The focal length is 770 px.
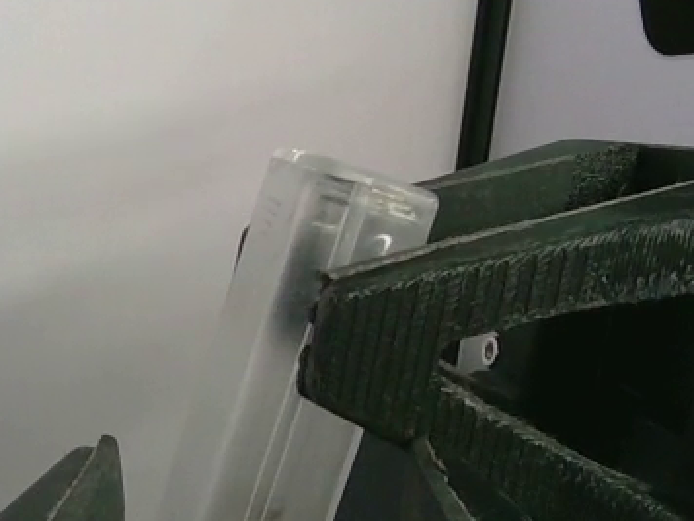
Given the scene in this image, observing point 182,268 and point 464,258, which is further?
point 182,268

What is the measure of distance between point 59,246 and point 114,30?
0.455 feet

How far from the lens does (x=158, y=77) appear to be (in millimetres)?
493

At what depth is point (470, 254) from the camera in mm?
99

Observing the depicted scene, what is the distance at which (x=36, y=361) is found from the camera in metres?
0.48

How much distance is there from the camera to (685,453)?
0.12 metres

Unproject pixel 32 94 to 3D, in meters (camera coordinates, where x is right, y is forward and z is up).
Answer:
(-0.179, 0.415, 0.094)

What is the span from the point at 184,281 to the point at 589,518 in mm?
499

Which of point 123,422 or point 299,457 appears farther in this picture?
point 123,422

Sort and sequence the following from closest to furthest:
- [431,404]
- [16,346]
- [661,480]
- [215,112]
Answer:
[431,404], [661,480], [16,346], [215,112]

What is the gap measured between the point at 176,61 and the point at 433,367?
1.473 ft

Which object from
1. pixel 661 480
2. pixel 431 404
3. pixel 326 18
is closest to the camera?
pixel 431 404

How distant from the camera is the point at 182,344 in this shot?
0.60m

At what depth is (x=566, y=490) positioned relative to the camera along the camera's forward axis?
0.10 m

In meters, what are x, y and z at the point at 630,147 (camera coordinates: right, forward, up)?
(0.053, 0.151, 0.022)

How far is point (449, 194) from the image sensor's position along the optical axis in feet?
0.45

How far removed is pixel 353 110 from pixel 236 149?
163mm

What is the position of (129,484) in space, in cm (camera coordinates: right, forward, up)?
(-17.2, 59.6, -17.7)

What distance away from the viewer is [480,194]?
139 mm

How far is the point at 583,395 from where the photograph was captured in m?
0.15

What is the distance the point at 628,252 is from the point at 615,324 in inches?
2.02

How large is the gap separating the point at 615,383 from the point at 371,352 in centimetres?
6.9

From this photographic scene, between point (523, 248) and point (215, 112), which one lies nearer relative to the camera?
point (523, 248)
